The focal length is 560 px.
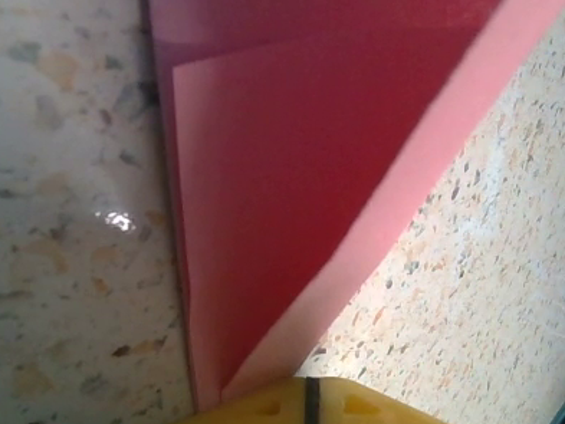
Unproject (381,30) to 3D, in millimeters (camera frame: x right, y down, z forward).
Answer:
(8, -15, 46)

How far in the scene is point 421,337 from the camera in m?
0.130

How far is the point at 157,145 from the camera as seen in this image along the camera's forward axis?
5.9cm

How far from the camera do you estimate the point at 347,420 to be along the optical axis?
2.92 inches

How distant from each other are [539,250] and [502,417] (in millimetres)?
79

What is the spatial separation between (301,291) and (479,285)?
0.099 m

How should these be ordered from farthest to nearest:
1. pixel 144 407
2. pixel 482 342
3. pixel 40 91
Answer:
pixel 482 342, pixel 144 407, pixel 40 91

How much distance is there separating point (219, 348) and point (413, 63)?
0.142ft

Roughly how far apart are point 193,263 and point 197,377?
0.063 ft

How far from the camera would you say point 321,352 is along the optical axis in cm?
9.8

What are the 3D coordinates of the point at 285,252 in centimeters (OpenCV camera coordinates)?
(0.0, 0.4, 6.1)

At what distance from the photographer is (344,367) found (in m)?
0.106

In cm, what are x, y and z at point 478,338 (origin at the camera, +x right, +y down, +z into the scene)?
(5.8, 3.7, 16.3)

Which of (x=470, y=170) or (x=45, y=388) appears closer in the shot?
(x=45, y=388)

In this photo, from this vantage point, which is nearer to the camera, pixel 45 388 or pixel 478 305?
pixel 45 388

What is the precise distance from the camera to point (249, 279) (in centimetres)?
6.4

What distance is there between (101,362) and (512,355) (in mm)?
176

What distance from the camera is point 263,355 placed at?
7.5 cm

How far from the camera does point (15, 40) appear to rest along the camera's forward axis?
45 mm

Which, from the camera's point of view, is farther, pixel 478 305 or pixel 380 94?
pixel 478 305

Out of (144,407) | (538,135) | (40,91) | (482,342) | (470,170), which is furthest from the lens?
(482,342)

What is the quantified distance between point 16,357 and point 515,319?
0.171m

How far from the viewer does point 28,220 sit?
51 mm
